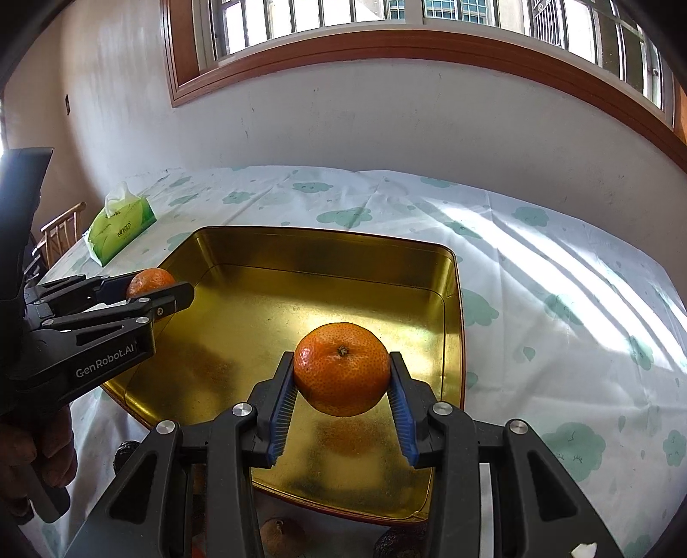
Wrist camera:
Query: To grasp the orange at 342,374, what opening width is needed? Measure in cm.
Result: Somewhere near 3.8 cm.
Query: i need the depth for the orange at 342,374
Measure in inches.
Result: About 3.7 in from the camera.
